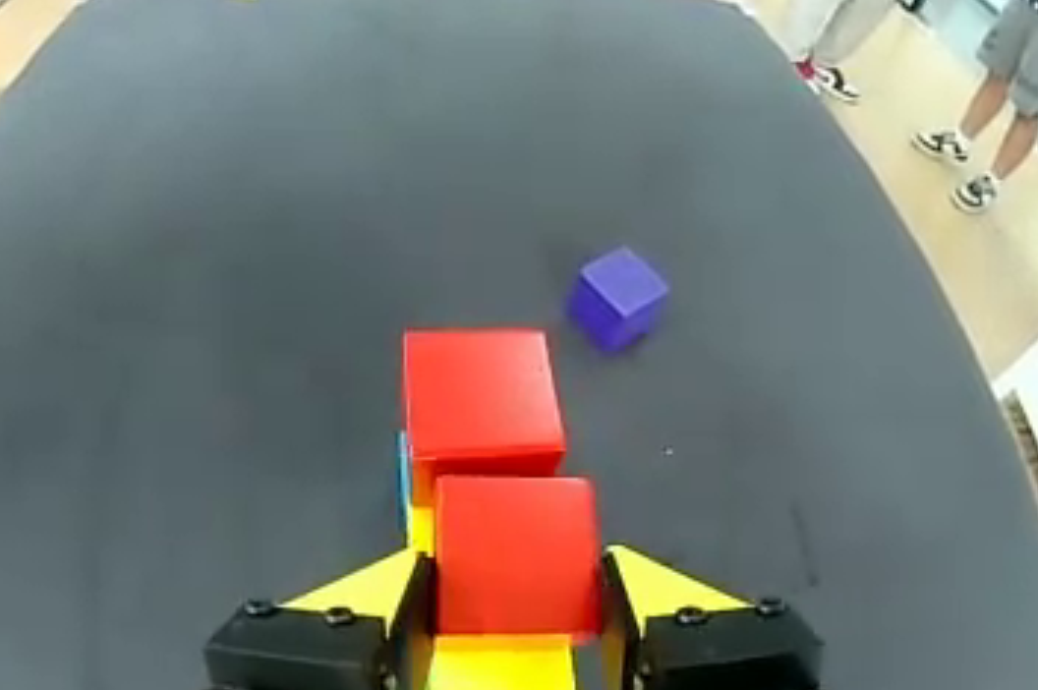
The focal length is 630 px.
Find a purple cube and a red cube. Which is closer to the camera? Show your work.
Purple cube: pixel (620, 293), depth ≈ 26.4 cm
Red cube: pixel (514, 541), depth ≈ 9.8 cm
Comparison: 9.8 < 26.4
Closer to the camera: red cube
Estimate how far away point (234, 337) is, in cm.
25.2
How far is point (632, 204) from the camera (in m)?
0.342
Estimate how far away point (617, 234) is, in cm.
32.5
